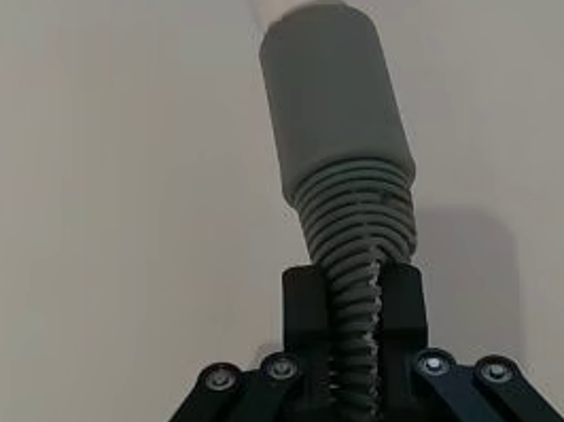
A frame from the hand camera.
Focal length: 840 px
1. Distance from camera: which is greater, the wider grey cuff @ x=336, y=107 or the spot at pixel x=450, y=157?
the spot at pixel x=450, y=157
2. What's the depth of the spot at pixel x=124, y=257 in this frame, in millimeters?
220 mm
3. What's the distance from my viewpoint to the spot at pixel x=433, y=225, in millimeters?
240 mm
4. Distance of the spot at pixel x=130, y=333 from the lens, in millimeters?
208 mm
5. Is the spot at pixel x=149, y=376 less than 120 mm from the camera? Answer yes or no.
no
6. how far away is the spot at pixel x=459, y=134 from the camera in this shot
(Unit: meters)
0.262 m
